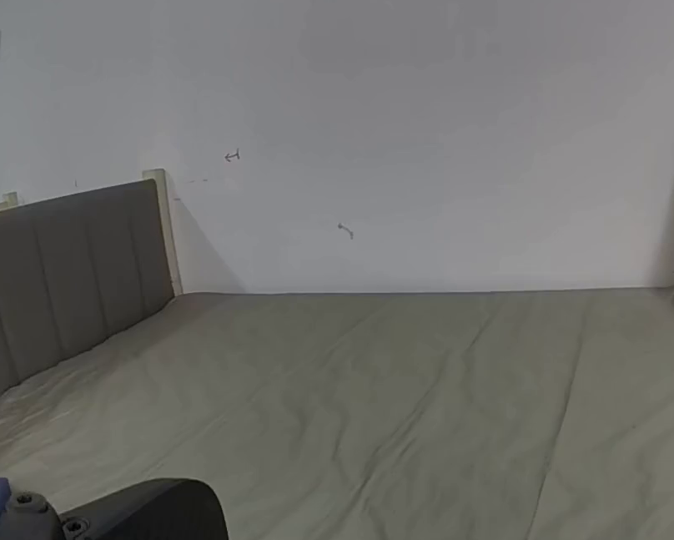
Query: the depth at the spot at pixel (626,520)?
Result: roughly 38.0 cm
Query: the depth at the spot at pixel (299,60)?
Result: roughly 119.7 cm
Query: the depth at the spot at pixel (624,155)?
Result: roughly 95.4 cm
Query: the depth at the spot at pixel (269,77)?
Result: roughly 124.1 cm
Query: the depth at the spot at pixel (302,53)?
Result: roughly 119.0 cm
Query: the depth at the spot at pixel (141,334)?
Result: roughly 116.5 cm
